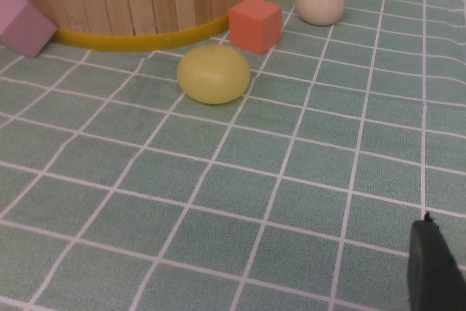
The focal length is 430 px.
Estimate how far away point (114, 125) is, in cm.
32.3
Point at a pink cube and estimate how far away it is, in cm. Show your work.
Location: (25, 29)
Opposite edges: (6, 46), (30, 3)
Size in the image = sqrt((30 - 6)^2 + (46 - 3)^2) = 49 px
Physical size: about 4.1 cm
Depth = focal length * physical size / size in the image = 430 * 4.1 / 49 = 36.0 cm
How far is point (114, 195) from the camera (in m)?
0.275
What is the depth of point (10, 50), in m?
0.383
